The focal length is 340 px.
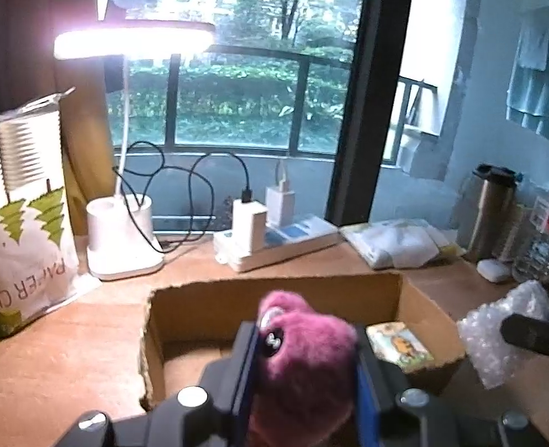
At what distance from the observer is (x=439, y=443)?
0.181ft

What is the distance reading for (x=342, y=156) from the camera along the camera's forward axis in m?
0.644

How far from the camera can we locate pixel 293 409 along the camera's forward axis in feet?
0.323

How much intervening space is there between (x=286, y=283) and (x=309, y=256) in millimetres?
190

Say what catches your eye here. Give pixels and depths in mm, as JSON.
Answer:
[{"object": "fuzzy magenta plush toy", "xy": [301, 380], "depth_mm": 99}]

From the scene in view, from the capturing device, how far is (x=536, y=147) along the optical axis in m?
1.482

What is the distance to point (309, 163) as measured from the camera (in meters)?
0.673

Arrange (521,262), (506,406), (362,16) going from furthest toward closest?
(362,16), (521,262), (506,406)

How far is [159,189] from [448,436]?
571 millimetres

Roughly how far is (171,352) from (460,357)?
257mm

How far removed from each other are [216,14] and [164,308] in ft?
1.625

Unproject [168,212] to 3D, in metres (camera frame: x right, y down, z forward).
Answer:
(-0.189, -0.021, 0.582)

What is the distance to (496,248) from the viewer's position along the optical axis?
53.2 cm

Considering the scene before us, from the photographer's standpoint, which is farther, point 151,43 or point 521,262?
point 521,262

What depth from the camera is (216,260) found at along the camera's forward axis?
18.24 inches

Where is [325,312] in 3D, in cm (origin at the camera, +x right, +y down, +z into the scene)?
(5.1, 9.0, 33.5)

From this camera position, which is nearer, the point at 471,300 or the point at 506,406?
the point at 506,406

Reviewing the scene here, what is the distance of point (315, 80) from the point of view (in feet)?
1.967
